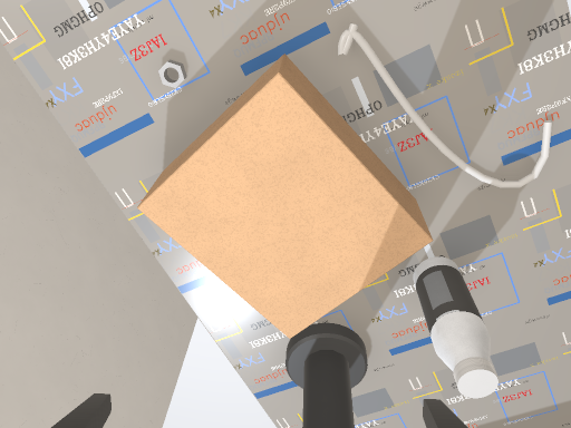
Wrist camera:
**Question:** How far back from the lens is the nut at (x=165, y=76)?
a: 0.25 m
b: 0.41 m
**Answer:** b

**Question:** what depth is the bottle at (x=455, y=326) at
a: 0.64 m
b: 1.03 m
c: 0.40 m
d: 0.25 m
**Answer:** c

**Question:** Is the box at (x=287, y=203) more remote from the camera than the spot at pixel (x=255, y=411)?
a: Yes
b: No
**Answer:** b

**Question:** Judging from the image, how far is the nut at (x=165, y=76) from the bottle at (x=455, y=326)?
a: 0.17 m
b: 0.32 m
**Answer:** b

